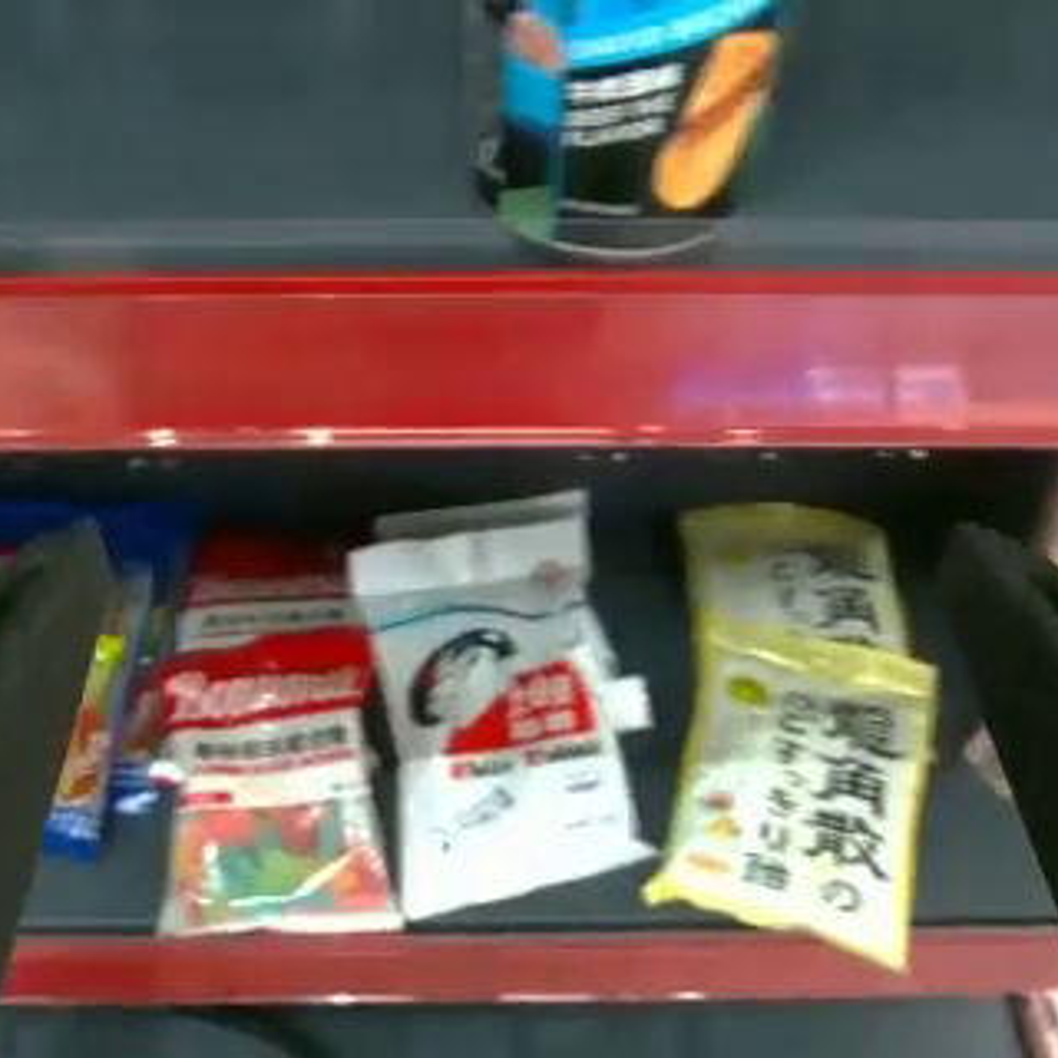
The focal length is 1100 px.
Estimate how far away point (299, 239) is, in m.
0.246
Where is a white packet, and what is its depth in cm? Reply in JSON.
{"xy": [490, 692], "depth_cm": 61.3}
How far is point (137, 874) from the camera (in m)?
0.591
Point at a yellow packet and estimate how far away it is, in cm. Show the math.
Position in the image: (805, 715)
Edges: (685, 762), (917, 816)
Size in the image = sqrt((917 - 685)^2 + (816 - 762)^2) = 238 px
Real size ≈ 12.5 cm
Depth = focal length * real size / size in the image = 1100 * 12.5 / 238 = 57.8 cm
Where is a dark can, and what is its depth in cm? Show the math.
Position in the image: (633, 120)
Edges: (487, 130), (758, 130)
Size in the image = 758 - 487 = 271 px
Real size ≈ 5.8 cm
Depth = focal length * real size / size in the image = 1100 * 5.8 / 271 = 23.5 cm
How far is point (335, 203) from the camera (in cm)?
25.5
